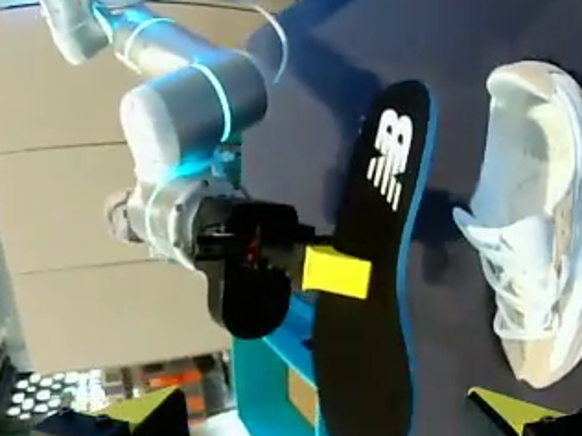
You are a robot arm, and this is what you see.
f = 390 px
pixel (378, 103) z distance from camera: 0.233 m
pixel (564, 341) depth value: 0.250 m
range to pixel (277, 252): 0.257 m
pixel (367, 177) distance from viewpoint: 0.230 m
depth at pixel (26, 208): 1.898 m
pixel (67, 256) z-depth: 2.110 m
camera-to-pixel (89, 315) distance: 2.288 m
